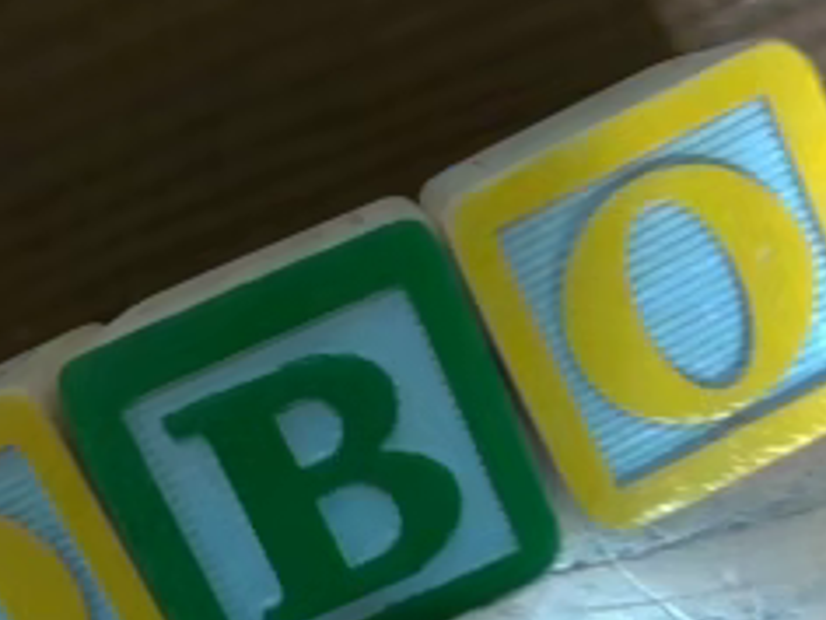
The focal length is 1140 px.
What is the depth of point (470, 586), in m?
0.09
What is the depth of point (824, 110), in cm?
8.4
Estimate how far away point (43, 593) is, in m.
0.08
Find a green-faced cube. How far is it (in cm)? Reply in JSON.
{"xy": [285, 404], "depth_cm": 8.3}
